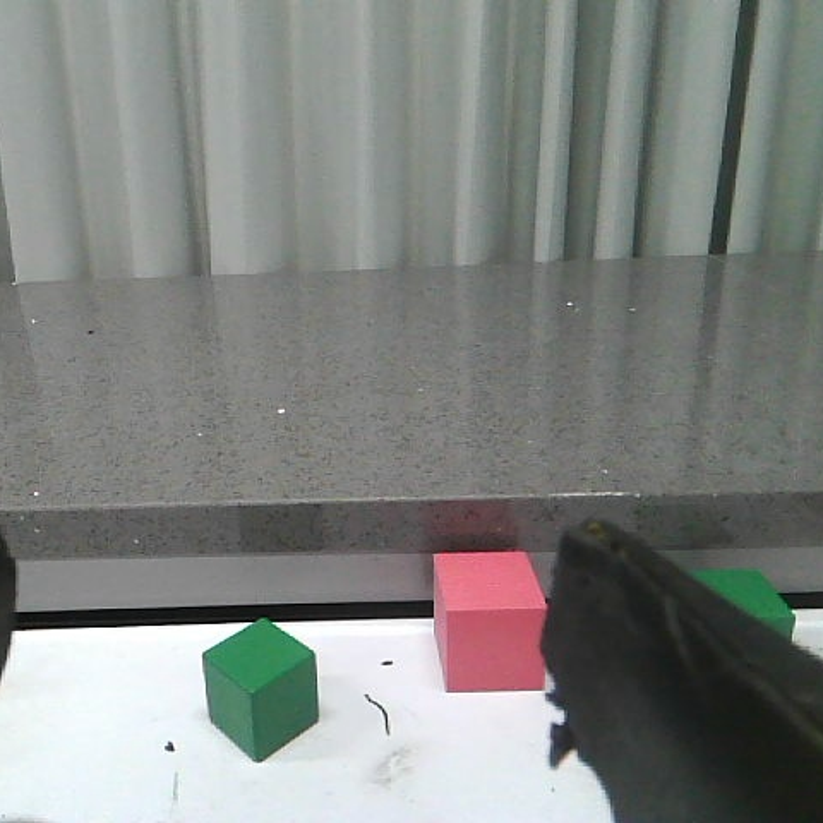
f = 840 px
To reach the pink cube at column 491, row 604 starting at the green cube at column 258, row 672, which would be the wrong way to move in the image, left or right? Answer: left
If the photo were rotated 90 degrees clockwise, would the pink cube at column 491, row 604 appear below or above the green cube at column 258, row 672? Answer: below
